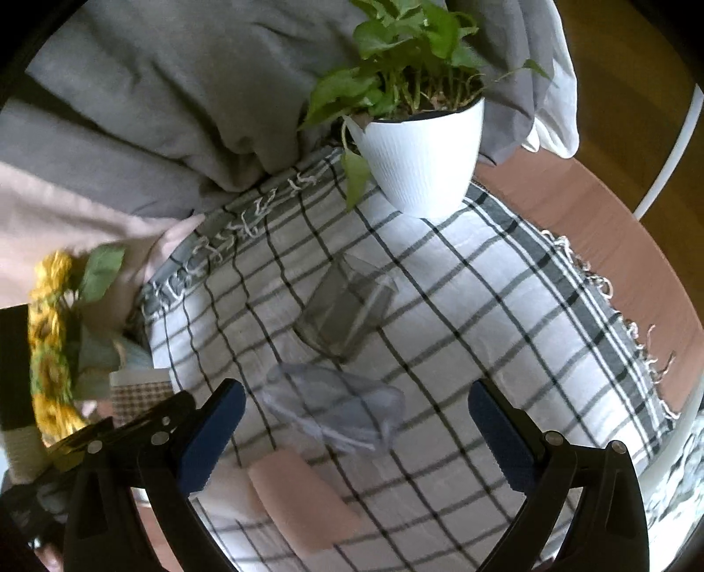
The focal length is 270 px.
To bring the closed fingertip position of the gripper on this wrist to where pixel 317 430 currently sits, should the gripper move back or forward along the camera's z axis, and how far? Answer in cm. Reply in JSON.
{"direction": "forward", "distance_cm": 7.4}

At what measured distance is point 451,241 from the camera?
0.29 metres

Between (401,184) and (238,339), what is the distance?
0.28m

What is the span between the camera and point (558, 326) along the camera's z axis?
0.23 m

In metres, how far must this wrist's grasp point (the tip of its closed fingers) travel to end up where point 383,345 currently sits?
0.15

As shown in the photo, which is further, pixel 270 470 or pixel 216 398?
pixel 270 470

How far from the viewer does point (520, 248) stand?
26.4cm

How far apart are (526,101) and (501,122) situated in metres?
0.05

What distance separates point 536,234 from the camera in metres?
0.26

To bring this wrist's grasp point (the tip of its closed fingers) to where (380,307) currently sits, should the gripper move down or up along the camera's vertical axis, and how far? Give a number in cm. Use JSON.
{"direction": "up", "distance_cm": 3.1}

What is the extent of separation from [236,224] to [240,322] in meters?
0.15

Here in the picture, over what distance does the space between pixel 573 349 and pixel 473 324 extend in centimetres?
12.0

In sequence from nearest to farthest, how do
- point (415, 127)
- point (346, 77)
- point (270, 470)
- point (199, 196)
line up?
point (346, 77), point (415, 127), point (270, 470), point (199, 196)

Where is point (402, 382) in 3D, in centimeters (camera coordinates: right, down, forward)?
(4.7, 8.0, 25.9)

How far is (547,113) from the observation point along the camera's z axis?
0.851 ft

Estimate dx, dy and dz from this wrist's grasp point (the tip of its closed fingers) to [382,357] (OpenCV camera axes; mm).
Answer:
(27, 20, 144)

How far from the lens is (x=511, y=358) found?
23.3 centimetres

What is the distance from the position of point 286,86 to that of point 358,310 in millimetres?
274

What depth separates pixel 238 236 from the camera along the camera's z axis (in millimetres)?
383

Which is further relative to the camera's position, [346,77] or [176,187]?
[176,187]

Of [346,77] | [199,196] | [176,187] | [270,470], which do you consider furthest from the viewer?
[199,196]

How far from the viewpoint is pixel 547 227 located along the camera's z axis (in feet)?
0.88

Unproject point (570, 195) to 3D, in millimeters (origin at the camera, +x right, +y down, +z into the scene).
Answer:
(303, -150, 270)

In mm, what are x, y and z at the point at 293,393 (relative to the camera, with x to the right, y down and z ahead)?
(-53, 79, 220)

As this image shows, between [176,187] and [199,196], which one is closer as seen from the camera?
[176,187]

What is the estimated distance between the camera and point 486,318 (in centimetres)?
25.5

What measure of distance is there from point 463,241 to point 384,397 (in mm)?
196
